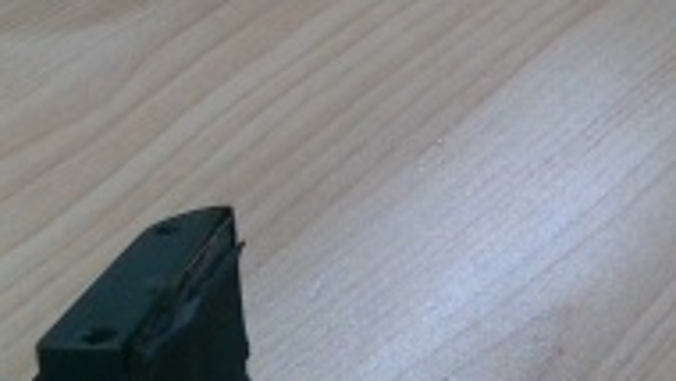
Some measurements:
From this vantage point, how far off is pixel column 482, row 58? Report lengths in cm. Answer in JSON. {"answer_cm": 21.0}
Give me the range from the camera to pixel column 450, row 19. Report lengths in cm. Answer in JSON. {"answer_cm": 21.9}
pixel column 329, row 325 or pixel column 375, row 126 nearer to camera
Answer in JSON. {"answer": "pixel column 329, row 325"}
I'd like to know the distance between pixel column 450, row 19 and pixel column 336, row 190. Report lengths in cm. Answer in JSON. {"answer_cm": 6.4}
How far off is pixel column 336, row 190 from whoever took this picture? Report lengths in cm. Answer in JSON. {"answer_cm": 19.1}
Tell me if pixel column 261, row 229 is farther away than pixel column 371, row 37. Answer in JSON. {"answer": false}
